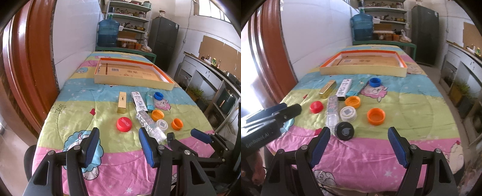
The surface at <418, 45> sits one hundred forty-two centimetres from the camera.
From where the picture was taken, the shallow open cardboard tray located at <363, 71> is about twenty-eight centimetres away.
From the lens, the light blue box located at <356, 90> is about twenty-one centimetres away.
